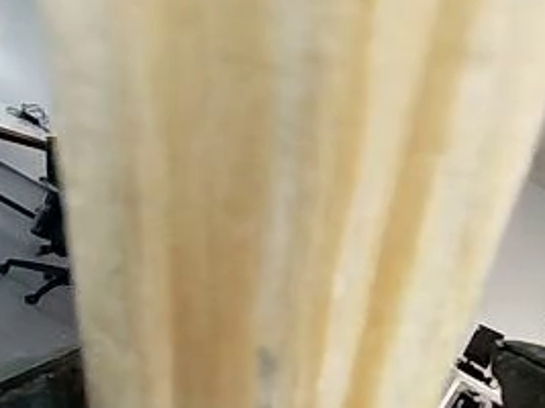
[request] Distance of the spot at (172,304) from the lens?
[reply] About 0.070m.
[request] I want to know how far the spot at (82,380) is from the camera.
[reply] About 0.080m.
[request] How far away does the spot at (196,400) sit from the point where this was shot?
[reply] About 0.072m.
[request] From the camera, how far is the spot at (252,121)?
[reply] About 0.065m.
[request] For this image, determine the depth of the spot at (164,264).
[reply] About 0.069m.
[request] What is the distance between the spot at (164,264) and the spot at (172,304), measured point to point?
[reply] About 0.005m.
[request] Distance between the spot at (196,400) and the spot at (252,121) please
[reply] About 0.033m.
